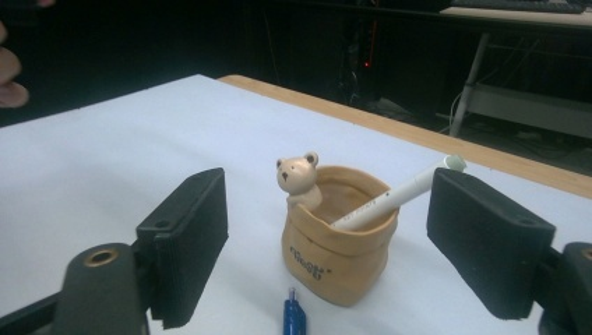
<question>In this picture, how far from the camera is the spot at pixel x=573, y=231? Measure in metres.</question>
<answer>0.29 metres</answer>
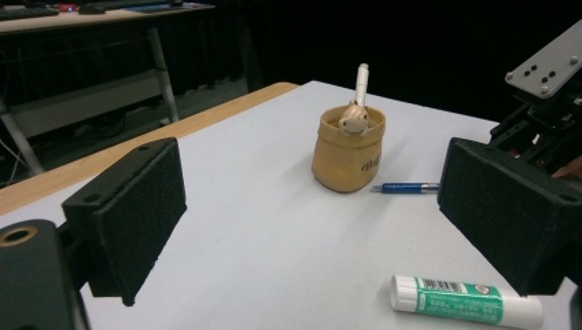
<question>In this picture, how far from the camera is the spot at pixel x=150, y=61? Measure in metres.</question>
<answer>2.11 metres</answer>
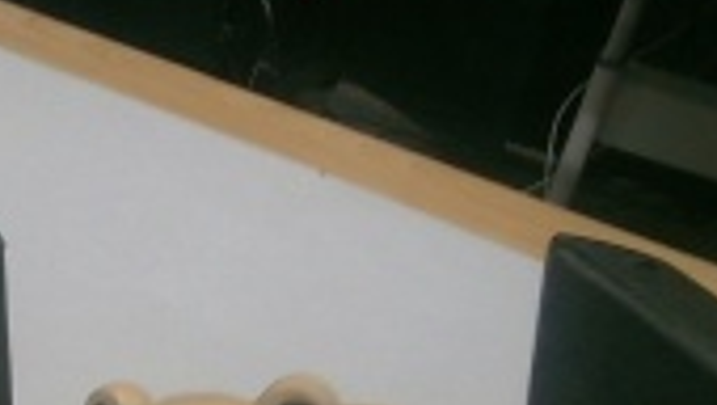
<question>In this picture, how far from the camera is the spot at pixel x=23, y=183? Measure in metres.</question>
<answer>0.34 metres</answer>
